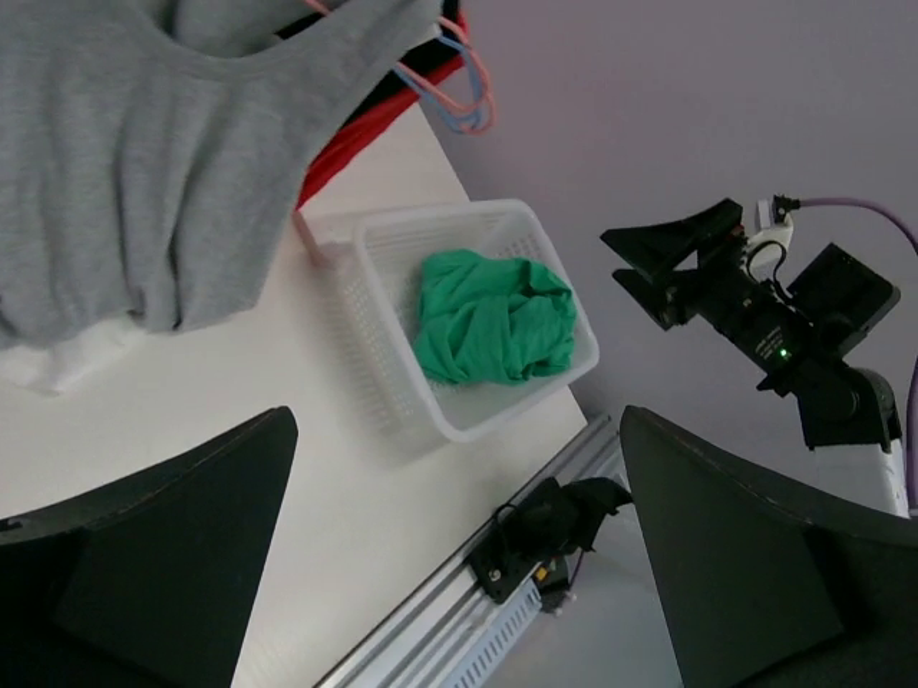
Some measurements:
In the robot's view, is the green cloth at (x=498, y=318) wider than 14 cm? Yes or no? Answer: Yes
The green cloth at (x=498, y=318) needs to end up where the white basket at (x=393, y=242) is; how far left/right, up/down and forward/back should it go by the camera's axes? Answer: Left: 12.5 cm; up: 9.0 cm; back: 0.8 cm
